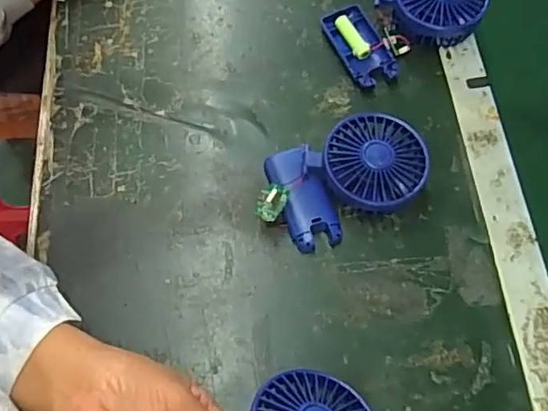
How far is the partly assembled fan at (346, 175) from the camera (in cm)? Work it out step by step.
Edge pixels: (261, 219), (422, 138)
Physical size ≈ 15.7 cm
Apparent size = √((422 − 261)² + (219 − 138)²) = 180 px
Focal length ≈ 540 px
Depth = focal length × physical size ÷ apparent size = 540 × 15.7 ÷ 180 = 47.1 cm
